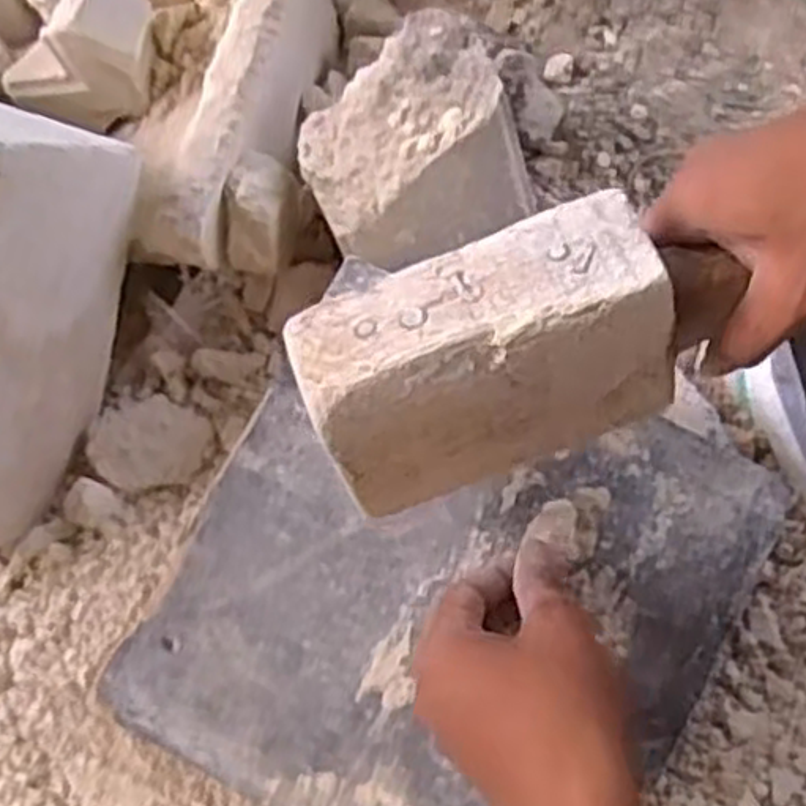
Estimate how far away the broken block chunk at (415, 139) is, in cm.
55.0
